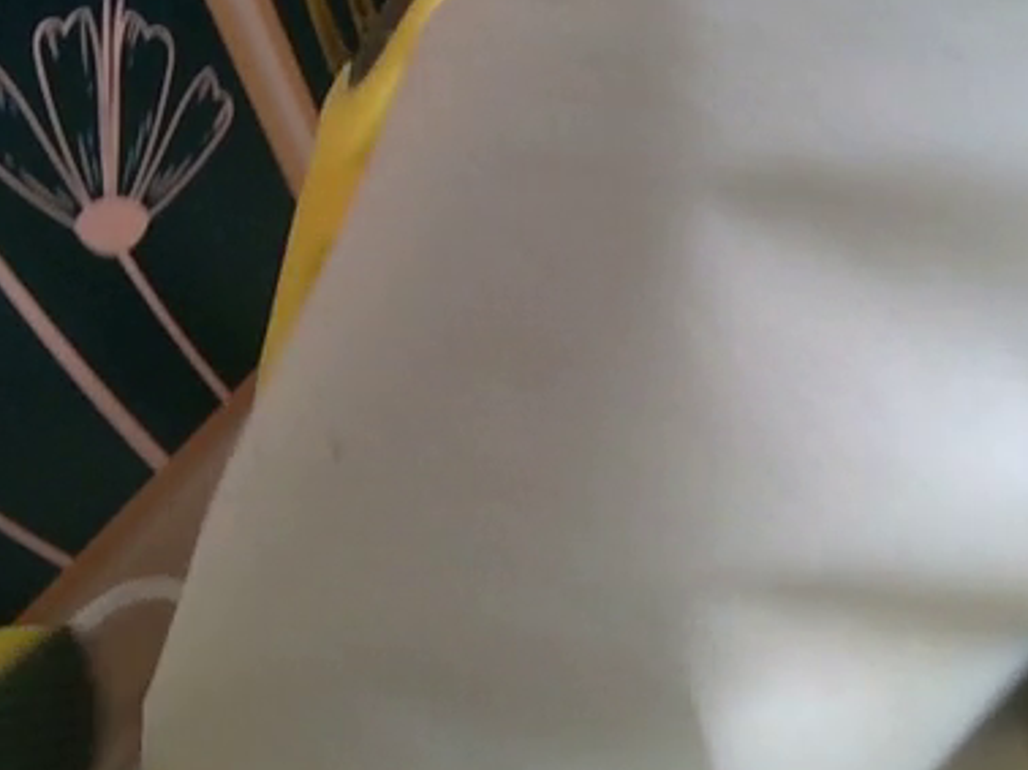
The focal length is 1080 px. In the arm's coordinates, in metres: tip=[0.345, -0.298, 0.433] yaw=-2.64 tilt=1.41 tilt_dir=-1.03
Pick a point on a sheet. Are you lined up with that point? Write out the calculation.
Sheet: pixel (779, 311)
Where the gripper would land if it went straight down: (571, 681)
Offset right in the image ≈ 0.022 m
Offset up in the image ≈ -0.001 m
Image right, in the arm's axes = (cos(yaw), sin(yaw)) = (cos(-2.64), sin(-2.64)) = (-0.877, -0.481)
Image up, in the arm's axes = (-sin(yaw), cos(yaw)) = (0.481, -0.877)
Move = offset right × image right + offset up × image up = 0.022 × (-0.877, -0.481) + (-0.001) × (0.481, -0.877) = (-0.020, -0.010) m
Goal = tip + move = (0.345, -0.298) + (-0.020, -0.010) = (0.325, -0.308) m
Length of the move = √((-0.020)² + (-0.010)²) = 0.022 m
Lined up (within 0.02 m)? 0.022 ≥ 0.02, so no
